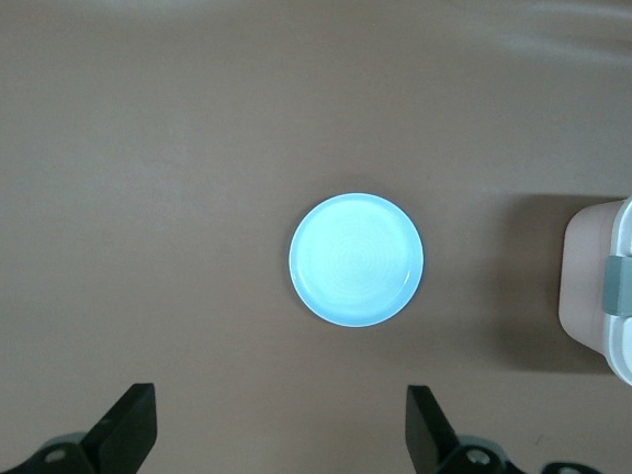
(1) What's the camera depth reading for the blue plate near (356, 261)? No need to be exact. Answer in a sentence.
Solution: Along the camera's viewing axis, the blue plate near (356, 261) is 604 mm out.
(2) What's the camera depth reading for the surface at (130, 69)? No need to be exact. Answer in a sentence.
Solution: Along the camera's viewing axis, the surface at (130, 69) is 593 mm out.
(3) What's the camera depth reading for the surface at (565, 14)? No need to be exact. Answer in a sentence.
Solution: Along the camera's viewing axis, the surface at (565, 14) is 612 mm out.
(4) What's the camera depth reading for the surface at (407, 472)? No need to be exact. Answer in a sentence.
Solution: Along the camera's viewing axis, the surface at (407, 472) is 620 mm out.
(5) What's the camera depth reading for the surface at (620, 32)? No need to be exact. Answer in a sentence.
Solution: Along the camera's viewing axis, the surface at (620, 32) is 615 mm out.
